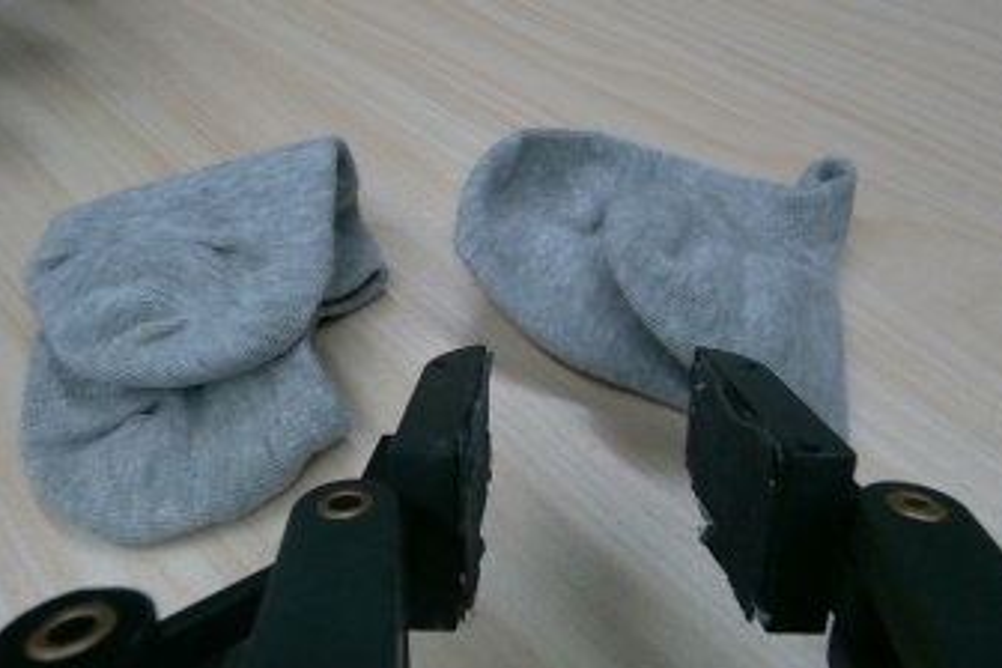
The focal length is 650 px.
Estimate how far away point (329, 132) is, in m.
0.208
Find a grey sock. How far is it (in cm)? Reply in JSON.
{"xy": [645, 257], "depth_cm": 13.2}
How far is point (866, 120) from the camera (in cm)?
20.7
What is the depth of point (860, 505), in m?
0.068
